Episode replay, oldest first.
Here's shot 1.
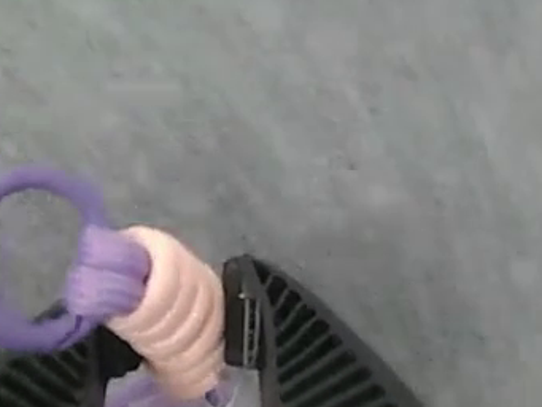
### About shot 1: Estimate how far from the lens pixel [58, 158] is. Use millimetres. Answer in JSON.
{"result_mm": 263}

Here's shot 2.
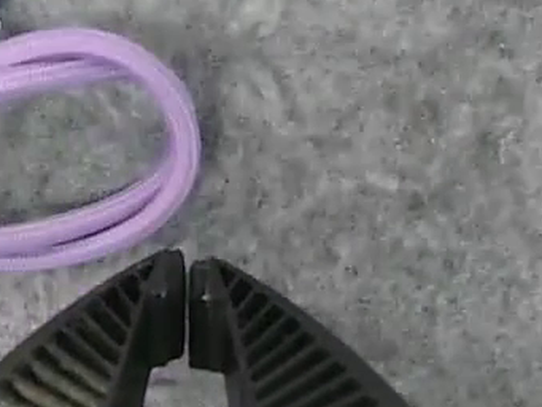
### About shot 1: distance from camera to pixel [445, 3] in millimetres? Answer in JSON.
{"result_mm": 349}

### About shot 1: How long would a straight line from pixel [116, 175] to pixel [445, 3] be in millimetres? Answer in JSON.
{"result_mm": 186}

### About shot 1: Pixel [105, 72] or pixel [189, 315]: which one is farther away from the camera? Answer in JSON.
{"result": "pixel [105, 72]"}

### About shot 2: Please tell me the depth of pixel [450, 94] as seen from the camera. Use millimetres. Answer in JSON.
{"result_mm": 146}

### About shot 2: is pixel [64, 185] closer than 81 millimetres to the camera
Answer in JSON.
{"result": false}

